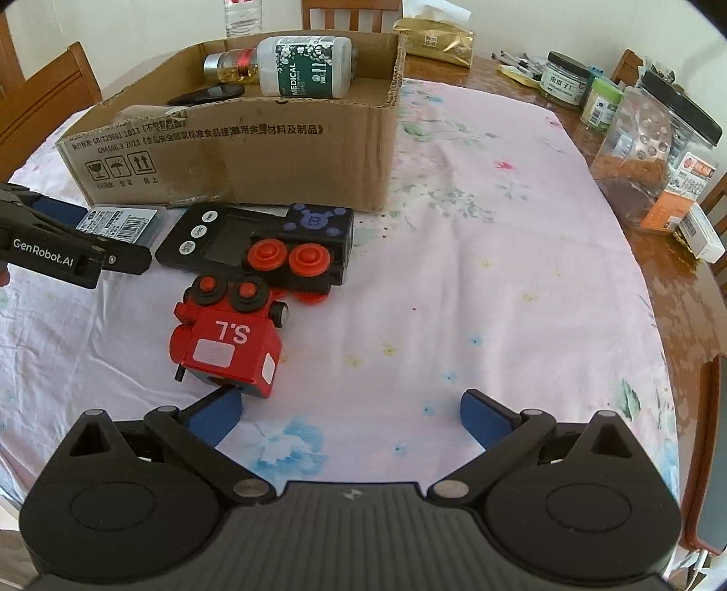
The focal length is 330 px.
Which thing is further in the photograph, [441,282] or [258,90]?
[258,90]

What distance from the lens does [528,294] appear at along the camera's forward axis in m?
0.183

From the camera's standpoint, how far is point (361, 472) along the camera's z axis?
0.133 m

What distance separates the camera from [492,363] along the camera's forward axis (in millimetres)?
160

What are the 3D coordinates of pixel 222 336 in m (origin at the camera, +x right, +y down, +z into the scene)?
(-0.055, 0.010, 0.136)

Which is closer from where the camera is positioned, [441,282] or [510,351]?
[510,351]

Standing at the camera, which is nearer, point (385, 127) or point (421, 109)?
point (385, 127)

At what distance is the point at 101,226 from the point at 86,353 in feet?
0.335

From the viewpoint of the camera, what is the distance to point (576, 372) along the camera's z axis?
0.157m

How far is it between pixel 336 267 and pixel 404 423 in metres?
0.080

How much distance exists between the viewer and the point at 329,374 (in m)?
0.157

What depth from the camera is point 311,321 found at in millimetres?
172

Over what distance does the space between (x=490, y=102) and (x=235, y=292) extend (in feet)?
1.225

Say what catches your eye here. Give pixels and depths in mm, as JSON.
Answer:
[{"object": "red toy train", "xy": [227, 336], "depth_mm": 136}, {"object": "pink floral cloth", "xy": [499, 272], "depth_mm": 191}]

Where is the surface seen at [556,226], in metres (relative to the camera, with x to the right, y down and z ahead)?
(0.154, -0.065, 0.216)

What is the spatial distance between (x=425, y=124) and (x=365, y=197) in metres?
0.153

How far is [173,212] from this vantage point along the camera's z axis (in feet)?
0.700

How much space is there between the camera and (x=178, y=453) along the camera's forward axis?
0.064 metres
